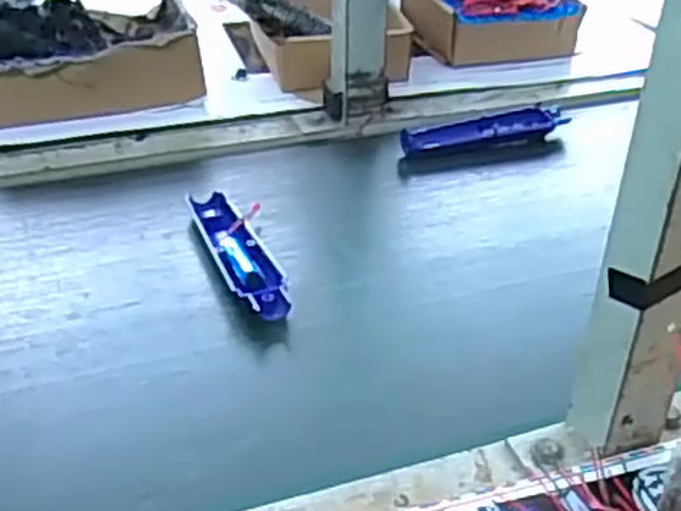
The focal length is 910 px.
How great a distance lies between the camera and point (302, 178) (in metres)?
0.826

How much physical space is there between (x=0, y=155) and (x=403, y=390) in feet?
1.442

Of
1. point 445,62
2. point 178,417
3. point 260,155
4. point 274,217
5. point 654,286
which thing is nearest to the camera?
point 654,286

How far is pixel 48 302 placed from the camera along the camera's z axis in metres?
0.666

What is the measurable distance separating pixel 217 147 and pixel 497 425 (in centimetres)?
41.1

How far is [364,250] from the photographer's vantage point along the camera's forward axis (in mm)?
744

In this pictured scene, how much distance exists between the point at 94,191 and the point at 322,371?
0.291 meters

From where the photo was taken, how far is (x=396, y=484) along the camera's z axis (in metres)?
0.518

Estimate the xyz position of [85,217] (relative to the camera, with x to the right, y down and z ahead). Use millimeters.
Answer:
(-207, -31, 753)

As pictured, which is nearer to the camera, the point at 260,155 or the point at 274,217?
the point at 274,217

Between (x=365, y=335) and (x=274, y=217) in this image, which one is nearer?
(x=365, y=335)

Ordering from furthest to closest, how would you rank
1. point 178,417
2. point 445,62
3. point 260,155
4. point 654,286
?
point 445,62 > point 260,155 > point 178,417 > point 654,286

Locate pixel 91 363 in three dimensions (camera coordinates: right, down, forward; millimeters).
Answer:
(-163, 70, 605)

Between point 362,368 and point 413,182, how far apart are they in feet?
0.811

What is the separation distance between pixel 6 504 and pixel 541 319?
369 millimetres

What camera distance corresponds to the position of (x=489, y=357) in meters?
0.628

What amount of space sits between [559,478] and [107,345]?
12.17 inches

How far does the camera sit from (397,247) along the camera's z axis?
750mm

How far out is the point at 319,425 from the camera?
1.942 ft

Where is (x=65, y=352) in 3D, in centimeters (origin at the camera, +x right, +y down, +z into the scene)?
(-18.3, 6.5, 61.6)

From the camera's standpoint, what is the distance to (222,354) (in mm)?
627

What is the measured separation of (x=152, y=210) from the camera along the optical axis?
76.1cm

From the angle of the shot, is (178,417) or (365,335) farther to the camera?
(365,335)
